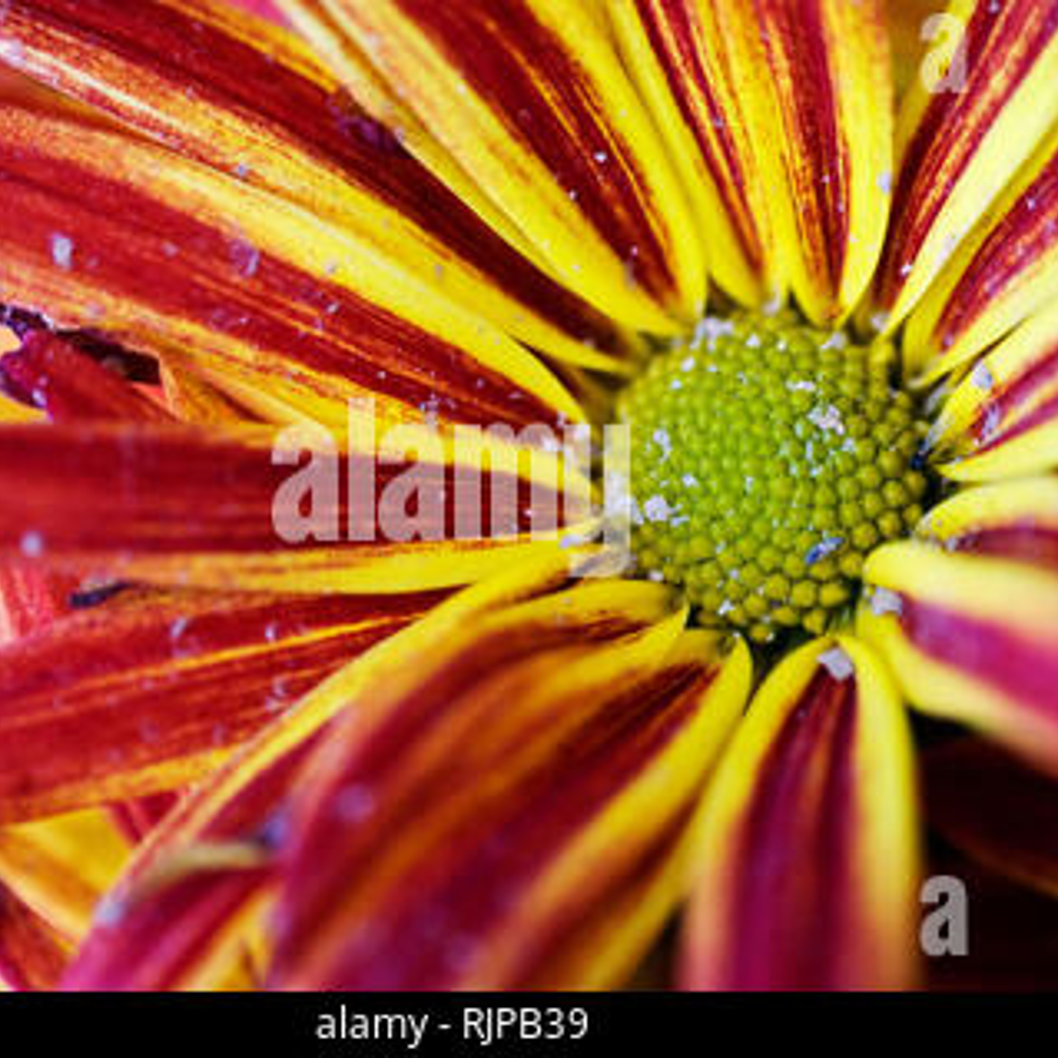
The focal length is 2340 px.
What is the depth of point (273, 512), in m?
0.081
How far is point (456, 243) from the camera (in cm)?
9.0
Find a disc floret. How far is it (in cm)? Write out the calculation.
Location: (771, 472)
Endpoints: (751, 635), (787, 320)
Apparent span = √((787 - 751)² + (635 - 320)²) = 317 px
Actual span ≈ 1.3 cm
Depth = focal length × actual span / apparent span = 2340 × 1.3 / 317 = 9.6 cm
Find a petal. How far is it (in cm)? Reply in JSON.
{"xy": [140, 250], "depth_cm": 8.6}
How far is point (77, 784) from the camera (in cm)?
8.0
